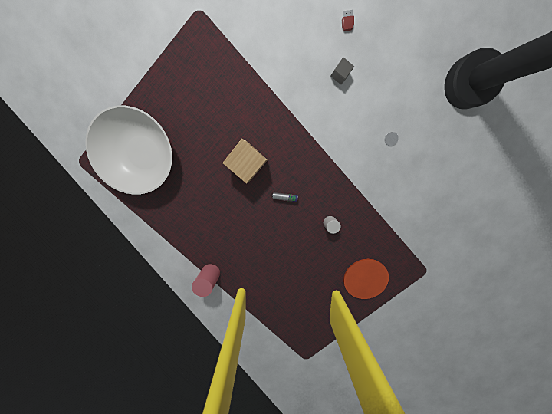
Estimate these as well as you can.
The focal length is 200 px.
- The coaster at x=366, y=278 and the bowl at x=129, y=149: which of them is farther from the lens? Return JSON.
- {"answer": "coaster"}
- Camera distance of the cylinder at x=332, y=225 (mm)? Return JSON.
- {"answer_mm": 389}
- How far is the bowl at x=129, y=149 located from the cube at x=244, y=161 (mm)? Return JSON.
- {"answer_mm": 237}
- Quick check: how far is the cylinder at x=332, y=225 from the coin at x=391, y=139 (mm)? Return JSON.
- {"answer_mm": 199}
